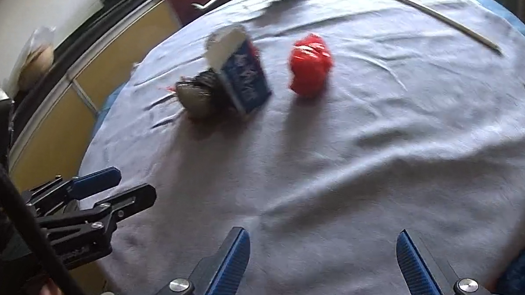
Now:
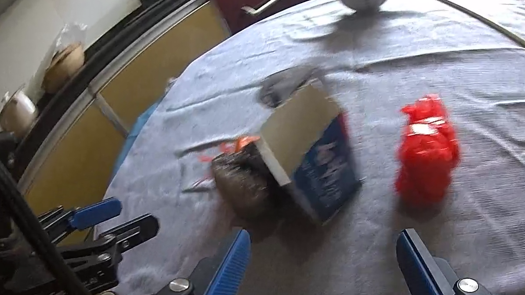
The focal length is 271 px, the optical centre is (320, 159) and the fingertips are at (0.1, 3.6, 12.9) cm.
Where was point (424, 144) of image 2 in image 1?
[305, 57]
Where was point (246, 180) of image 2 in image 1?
[196, 90]
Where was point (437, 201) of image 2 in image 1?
[318, 93]
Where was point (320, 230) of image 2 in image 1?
[245, 120]
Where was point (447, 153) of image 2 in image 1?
[322, 62]
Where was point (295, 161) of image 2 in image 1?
[222, 62]
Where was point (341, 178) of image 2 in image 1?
[254, 81]
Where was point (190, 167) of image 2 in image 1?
[157, 112]
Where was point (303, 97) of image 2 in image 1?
[229, 36]
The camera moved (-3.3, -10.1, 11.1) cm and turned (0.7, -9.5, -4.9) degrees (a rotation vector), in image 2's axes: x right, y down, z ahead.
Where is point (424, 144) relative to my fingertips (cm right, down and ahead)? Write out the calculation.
In image 1: (305, 57)
Lens distortion: too large to triangulate
Depth: about 16.8 cm
Right of the camera: about 6.8 cm
Down from the camera: about -1.0 cm
Offset = (right, down, depth) - fingertips = (6.8, -1.0, 16.8) - (0.1, 3.6, 12.9) = (6.7, -4.6, 3.9) cm
If I closed now, would that point be between the fingertips? no
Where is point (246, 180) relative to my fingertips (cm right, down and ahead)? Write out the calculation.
In image 1: (196, 90)
Lens distortion: too large to triangulate
Depth: about 19.1 cm
Right of the camera: about -5.4 cm
Down from the camera: about 1.5 cm
Offset = (right, down, depth) - fingertips = (-5.4, 1.5, 19.1) - (0.1, 3.6, 12.9) = (-5.5, -2.1, 6.2) cm
If I closed now, would that point be between the fingertips? no
